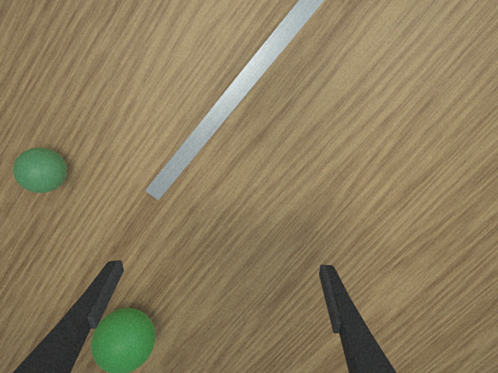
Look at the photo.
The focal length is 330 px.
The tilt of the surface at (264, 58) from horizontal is 0°.
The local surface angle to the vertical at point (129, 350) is 55°.
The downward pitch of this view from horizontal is 70°.
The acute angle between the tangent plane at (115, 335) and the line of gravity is 38°.
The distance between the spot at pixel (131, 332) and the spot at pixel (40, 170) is 7.3 inches.
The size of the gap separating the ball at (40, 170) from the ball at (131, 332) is 5.8 inches.
